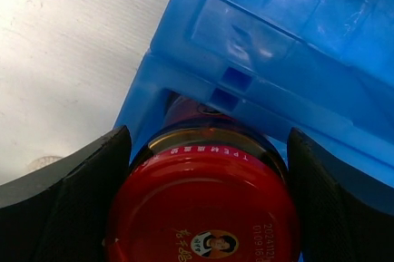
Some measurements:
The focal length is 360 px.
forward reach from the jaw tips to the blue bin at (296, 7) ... 11 cm
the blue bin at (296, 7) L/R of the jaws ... right
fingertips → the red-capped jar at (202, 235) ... 5 cm
